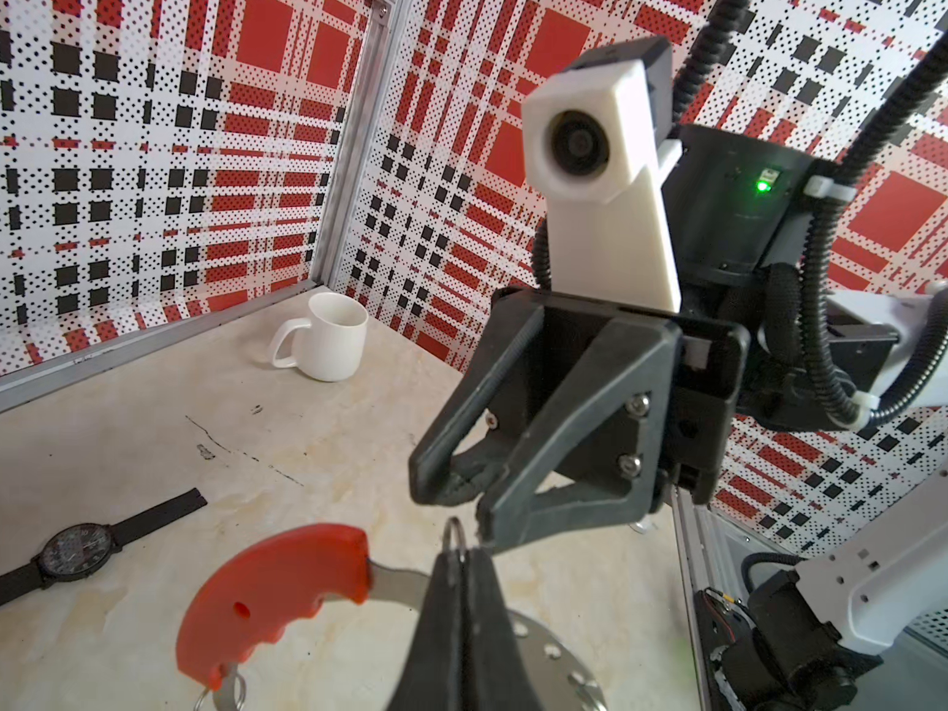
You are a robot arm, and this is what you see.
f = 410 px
**If a cursor moved straight across the picture from left to right, would it pass the black wristwatch before the white mug?**
yes

**Sliding the black wristwatch toward the white mug? Push it right or left, as the camera sees it?**
right

**If the white mug and the black wristwatch were towed in a line straight toward the camera, would the black wristwatch be in front?**
yes

**If you spun the picture half a turn, which of the black wristwatch or the white mug would sit lower in the frame?**
the white mug

**If the image is read out row by row starting from the top, is the white mug reached after the black wristwatch?**
no

